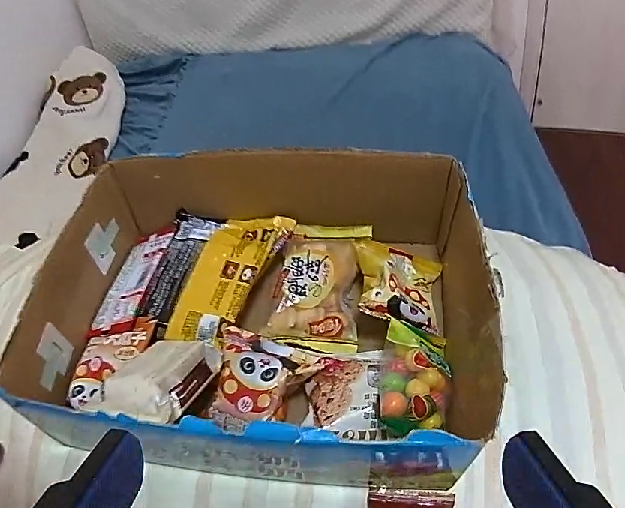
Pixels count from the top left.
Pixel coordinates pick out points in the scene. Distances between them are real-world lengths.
Query: For the log: distance between the point at 437,407 and the point at 539,455?
Result: 23.4 cm.
Query: Who's farther from the camera here, the point at 416,186 or the point at 36,88?
Result: The point at 36,88.
Query: From this vantage point, how far off is the point at 539,455?
Result: 8.9 cm.
Query: Is the point at 295,51 nearer the camera than the point at 582,293 is? Reply YES or NO.
Result: NO.
Query: For this image, determine the depth of the point at 550,67.
Result: 159.5 cm.
Query: The point at 295,51 is how far from the point at 36,88?
Result: 89.9 cm.
Query: What's the range from the camera to the point at 437,407?
Result: 31.1 cm.
Query: Between the point at 550,67 and the point at 416,186, how far is it?
Result: 164.1 cm.
